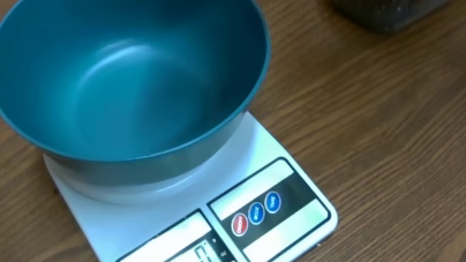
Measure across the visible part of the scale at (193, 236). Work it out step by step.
Real span ≈ 15.0 cm
Opposite edges: (98, 258), (283, 149)
Span in the image = √((283 − 98)² + (258 − 149)²) = 215 px
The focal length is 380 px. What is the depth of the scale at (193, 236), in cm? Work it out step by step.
Distance from the camera = focal length × real span ÷ span in the image = 380 × 15.0 ÷ 215 = 26.5 cm
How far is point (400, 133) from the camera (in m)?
0.305
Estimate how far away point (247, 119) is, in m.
0.288
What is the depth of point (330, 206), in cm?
25.9
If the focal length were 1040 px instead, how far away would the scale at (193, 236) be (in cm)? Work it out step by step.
Distance from the camera = focal length × real span ÷ span in the image = 1040 × 15.0 ÷ 215 = 72.6 cm
